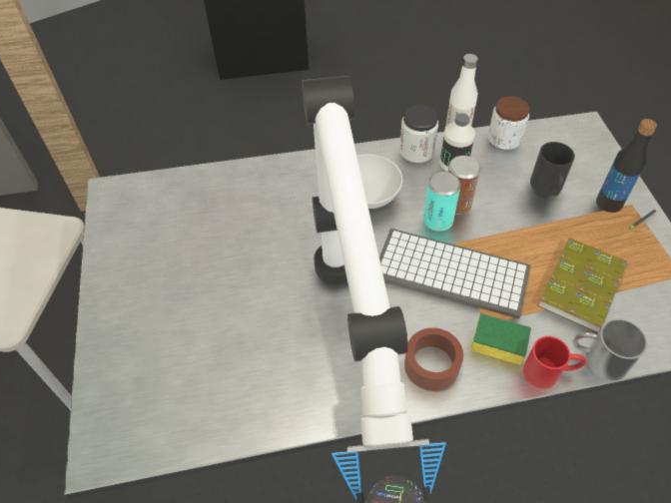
### Find the distance between the surface at [522, 285] and the bottle near [463, 91].
About 1.5 feet.

### Compute the depth of the jar near [418, 134] in camera coordinates.
Roughly 4.5 feet from the viewpoint.

### Estimate the camera's range to the bottle near [463, 91].
It's 4.5 feet away.

### Give the depth of the surface at [381, 134] relative to the camera.
Around 9.0 feet.

### From the camera's point of view, is the sponge near [501, 338] or the surface at [281, 461] farther away?
The surface at [281, 461] sits farther back.

